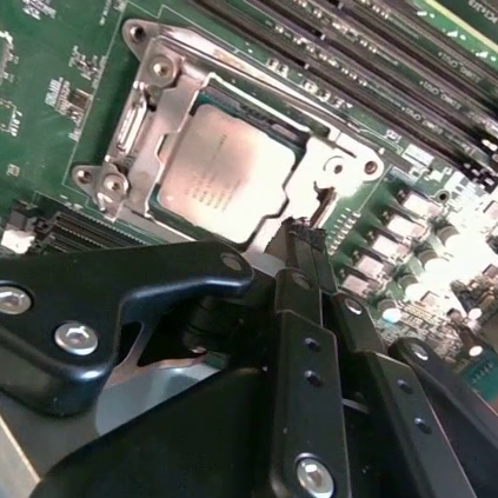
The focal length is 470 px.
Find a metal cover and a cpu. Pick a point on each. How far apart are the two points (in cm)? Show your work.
Metal cover: pixel (170, 112), depth ~ 15.9 cm
Cpu: pixel (225, 177), depth ~ 17.0 cm
Difference in the image plane ~ 2.7 cm
Depth difference = 17.0 - 15.9 = 1.1 cm
Total distance = sqrt(difference in the image plane**2 + depth difference**2) = sqrt(2.7**2 + 1.1**2) = 2.9 cm
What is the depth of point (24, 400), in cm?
6.9
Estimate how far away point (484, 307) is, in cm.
20.6
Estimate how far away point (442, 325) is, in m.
0.215
